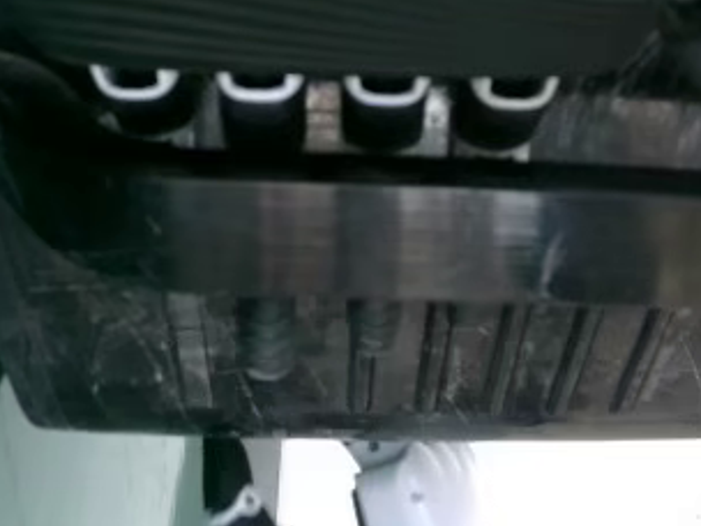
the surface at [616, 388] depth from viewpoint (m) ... 0.207
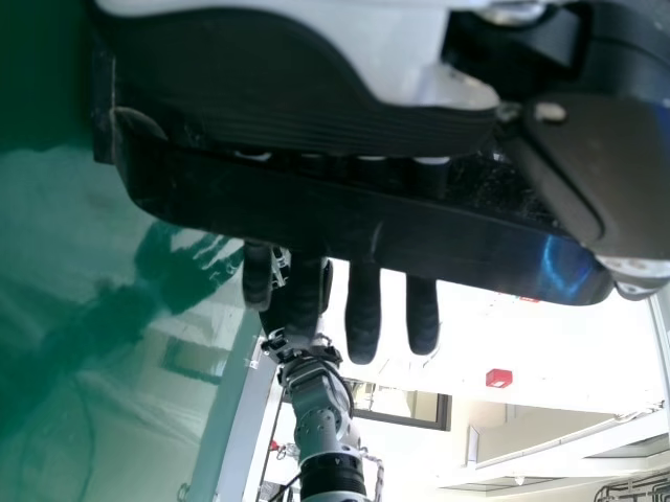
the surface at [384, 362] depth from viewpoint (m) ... 1.270
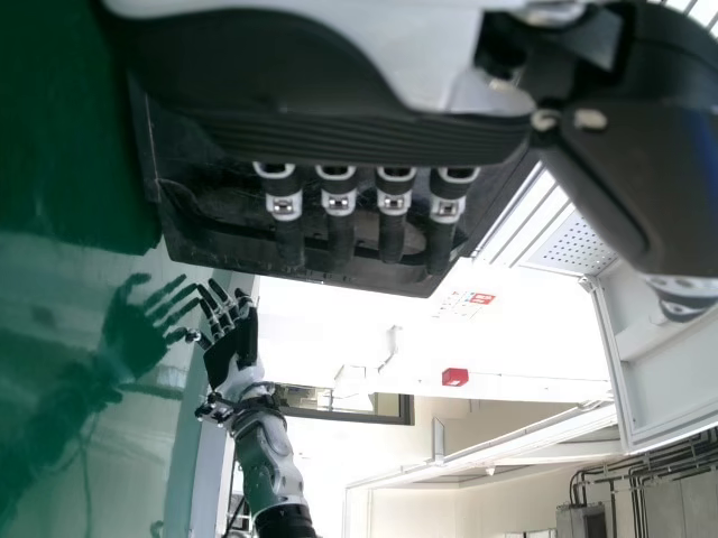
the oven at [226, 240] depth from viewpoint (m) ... 0.261
